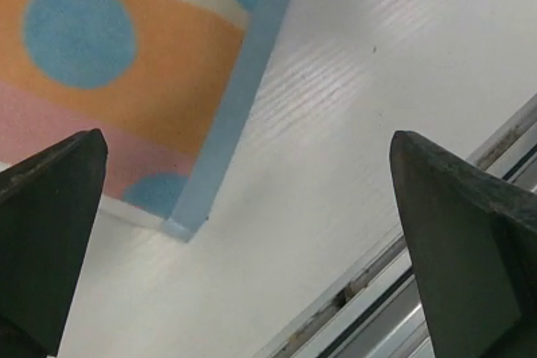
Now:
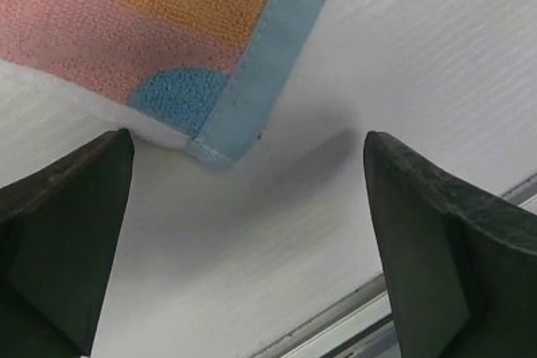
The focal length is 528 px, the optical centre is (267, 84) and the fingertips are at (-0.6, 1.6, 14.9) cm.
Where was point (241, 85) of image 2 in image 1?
[195, 182]
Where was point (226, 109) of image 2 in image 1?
[186, 198]
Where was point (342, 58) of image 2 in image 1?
[257, 163]
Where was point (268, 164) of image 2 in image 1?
[214, 238]
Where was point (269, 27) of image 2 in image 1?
[211, 144]
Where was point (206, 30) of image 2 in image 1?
[173, 147]
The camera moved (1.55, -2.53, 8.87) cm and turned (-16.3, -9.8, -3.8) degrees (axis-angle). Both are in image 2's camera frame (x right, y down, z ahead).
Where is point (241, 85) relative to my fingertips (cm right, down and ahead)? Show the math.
Match in image 1: (195, 182)
Lens distortion: small
With the camera's turn undone = (195, 182) rotated by (16.3, 9.8, 3.8) degrees = (285, 28)
Shift in y = 28 − 85 = -57 px
Pixels from centre = 28 − 84 = -56 px
Depth = (focal length × move down − pixels from centre × move ahead) / shift = (528 × (-2.53) − (-56) × 8.87) / (-57) = (-1335.84 − (-496.72)) / (-57) = -839.12 / (-57) = 14.7 cm
Right of the camera = (x − centre x) × depth / focal length = (241 − 267) × 14.7 / 528 = -0.7 cm
Down from the camera = (y − centre y) × depth / focal length = (85 − 84) × 14.7 / 528 = 0.0 cm
From the fingertips = (right, down, depth) − fingertips = (-0.7, 0.0, 14.7) − (-0.6, 1.6, 14.9) = (-0.1, -1.6, -0.2) cm
Between the fingers? maybe
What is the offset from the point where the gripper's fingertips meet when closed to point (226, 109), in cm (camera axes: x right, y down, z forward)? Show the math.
Match in image 1: (186, 198)
Lens distortion: small
With the camera's turn undone = (186, 198) rotated by (16.3, 9.8, 3.8) degrees = (276, 43)
Shift in y = 43 − 109 = -66 px
Pixels from centre = 43 − 84 = -41 px
Depth = (focal length × move down − pixels from centre × move ahead) / shift = (528 × (-2.53) − (-41) × 8.87) / (-66) = (-1335.84 − (-363.67)) / (-66) = -972.17 / (-66) = 14.7 cm
Right of the camera = (x − centre x) × depth / focal length = (226 − 267) × 14.7 / 528 = -1.1 cm
Down from the camera = (y − centre y) × depth / focal length = (109 − 84) × 14.7 / 528 = 0.7 cm
From the fingertips = (right, down, depth) − fingertips = (-1.1, 0.7, 14.7) − (-0.6, 1.6, 14.9) = (-0.5, -0.9, -0.2) cm
Between the fingers? maybe
